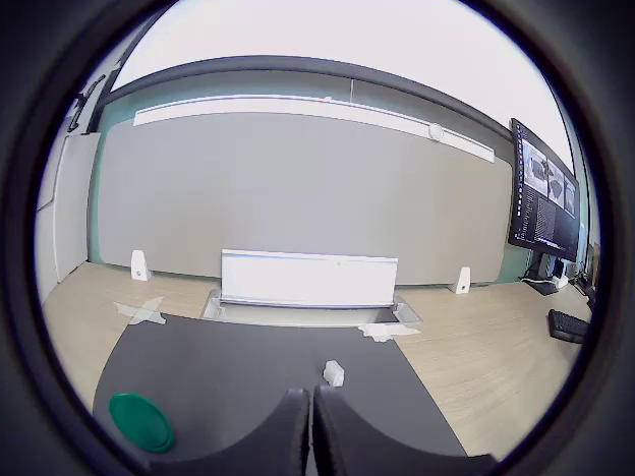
depth at the surface at [145, 98] (cm)	41
excess range of the surface at [171, 110] relative to the surface at [239, 369] (cm)	12
the surface at [486, 405]-the surface at [412, 62] closer to camera	surface at [486, 405]
measured depth of the surface at [501, 223] (cm)	56
the surface at [258, 348] camera range (cm)	33
